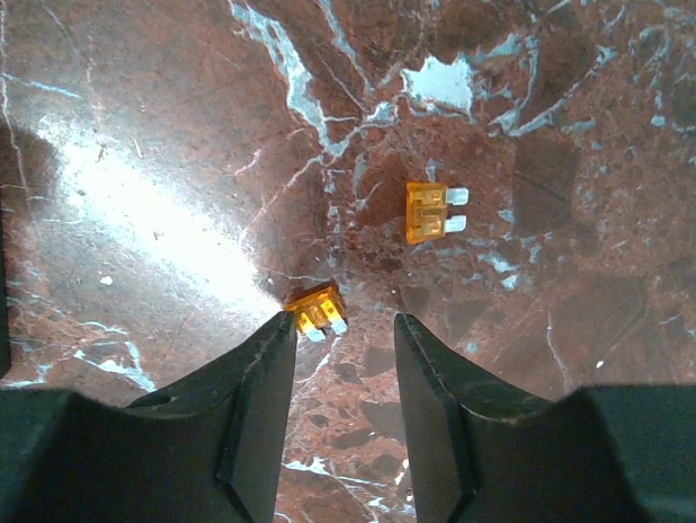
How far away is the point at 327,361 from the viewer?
166 millimetres

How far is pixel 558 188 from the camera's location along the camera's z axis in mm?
137

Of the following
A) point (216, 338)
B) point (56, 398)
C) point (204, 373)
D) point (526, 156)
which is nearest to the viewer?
point (56, 398)

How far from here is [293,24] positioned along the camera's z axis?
113 mm

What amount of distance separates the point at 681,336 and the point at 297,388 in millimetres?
148

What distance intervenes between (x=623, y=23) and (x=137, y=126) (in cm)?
13.4

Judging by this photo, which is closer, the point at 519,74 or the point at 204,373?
the point at 204,373

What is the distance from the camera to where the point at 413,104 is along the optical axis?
0.406 feet

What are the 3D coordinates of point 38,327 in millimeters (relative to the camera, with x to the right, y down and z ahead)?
(-110, 23, 155)

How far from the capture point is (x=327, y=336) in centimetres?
16.1

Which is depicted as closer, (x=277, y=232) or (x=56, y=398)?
(x=56, y=398)

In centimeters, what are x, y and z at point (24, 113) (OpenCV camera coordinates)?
(-9.0, -4.1, 12.1)

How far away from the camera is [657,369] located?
0.17 metres

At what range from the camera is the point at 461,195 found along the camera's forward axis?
0.14m

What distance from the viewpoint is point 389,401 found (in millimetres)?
177

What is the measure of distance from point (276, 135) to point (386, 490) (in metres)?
0.17

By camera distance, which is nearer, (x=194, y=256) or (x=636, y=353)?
(x=194, y=256)

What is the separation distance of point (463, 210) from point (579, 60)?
0.05 metres

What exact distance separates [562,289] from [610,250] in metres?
0.02

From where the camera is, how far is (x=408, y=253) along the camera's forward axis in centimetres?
14.5

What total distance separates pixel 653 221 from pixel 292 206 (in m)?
0.12

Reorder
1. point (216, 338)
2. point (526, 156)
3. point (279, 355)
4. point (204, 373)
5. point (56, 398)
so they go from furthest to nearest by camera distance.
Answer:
point (216, 338), point (526, 156), point (279, 355), point (204, 373), point (56, 398)

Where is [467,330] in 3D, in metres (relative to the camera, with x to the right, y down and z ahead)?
(0.044, 0.025, 0.161)
